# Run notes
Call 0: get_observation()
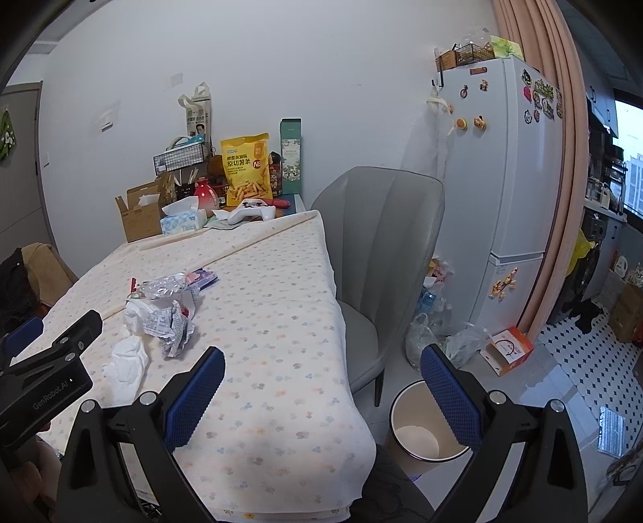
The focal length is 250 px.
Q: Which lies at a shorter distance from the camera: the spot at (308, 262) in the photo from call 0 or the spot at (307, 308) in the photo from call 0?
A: the spot at (307, 308) in the photo from call 0
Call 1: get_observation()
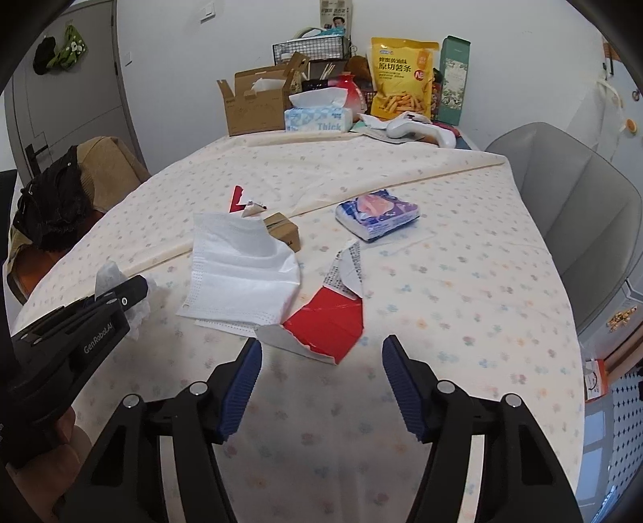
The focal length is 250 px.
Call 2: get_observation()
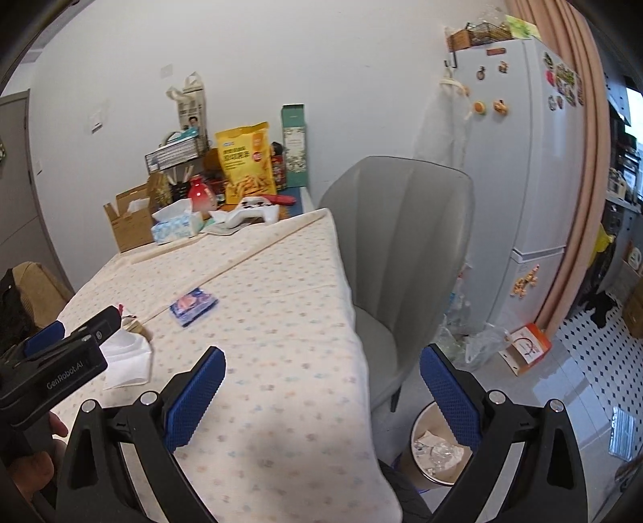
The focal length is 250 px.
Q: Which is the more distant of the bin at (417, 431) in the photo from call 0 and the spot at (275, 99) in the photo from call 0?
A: the spot at (275, 99) in the photo from call 0
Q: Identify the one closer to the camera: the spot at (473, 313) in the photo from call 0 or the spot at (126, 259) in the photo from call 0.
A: the spot at (126, 259) in the photo from call 0
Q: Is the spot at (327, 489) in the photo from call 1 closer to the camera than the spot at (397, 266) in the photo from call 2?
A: yes
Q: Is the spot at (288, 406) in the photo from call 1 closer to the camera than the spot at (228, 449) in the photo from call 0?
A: yes
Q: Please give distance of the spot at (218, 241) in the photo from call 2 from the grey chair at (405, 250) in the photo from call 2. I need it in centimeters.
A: 47.1 centimetres
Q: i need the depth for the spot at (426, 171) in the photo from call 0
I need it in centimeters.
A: 112.7 centimetres
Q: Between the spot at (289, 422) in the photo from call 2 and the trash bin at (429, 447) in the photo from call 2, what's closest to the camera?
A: the spot at (289, 422) in the photo from call 2
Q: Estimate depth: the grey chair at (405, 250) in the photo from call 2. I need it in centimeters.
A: 59.8 centimetres
